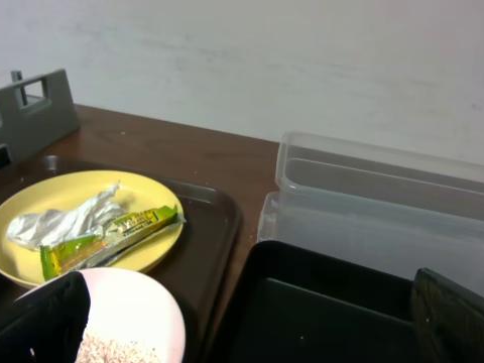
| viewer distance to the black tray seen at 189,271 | 12.4 inches |
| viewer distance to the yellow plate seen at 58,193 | 14.7 inches |
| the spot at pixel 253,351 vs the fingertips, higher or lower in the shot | lower |
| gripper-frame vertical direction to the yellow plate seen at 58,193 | down |
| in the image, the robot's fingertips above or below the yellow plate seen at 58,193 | below |
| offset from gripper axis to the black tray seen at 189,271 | 2.1 inches to the left, then 5.5 inches down |
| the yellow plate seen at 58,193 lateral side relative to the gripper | left |
